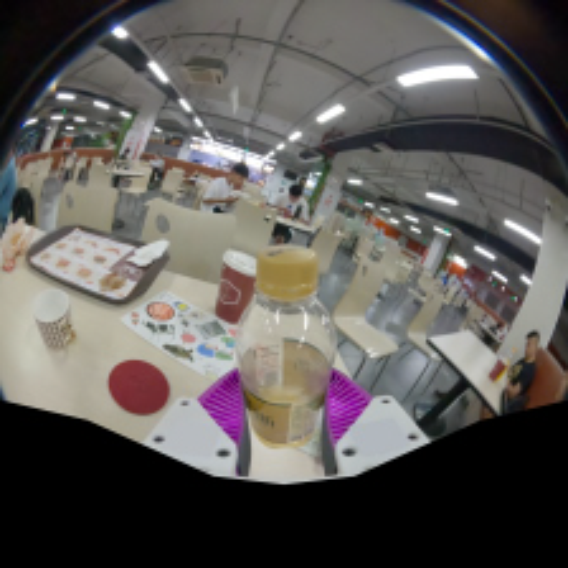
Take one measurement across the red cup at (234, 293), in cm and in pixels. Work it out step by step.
Real size ≈ 14.0 cm
Edge pixels: (230, 323), (241, 253)
Size in the image = √((241 − 230)² + (323 − 253)²) = 71 px
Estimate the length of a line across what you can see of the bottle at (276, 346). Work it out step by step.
Real size ≈ 4.7 cm
Edge pixels: (237, 346), (335, 346)
Size in the image = 335 − 237 = 98 px
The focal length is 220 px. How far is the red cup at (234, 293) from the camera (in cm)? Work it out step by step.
Distance = focal length × real size / size in the image = 220 × 14.0 / 71 = 43.4 cm
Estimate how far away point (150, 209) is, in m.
0.648
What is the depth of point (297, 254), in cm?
9.3
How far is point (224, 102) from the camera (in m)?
4.594
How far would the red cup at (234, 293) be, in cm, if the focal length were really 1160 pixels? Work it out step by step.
Distance = focal length × real size / size in the image = 1160 × 14.0 / 71 = 228.7 cm
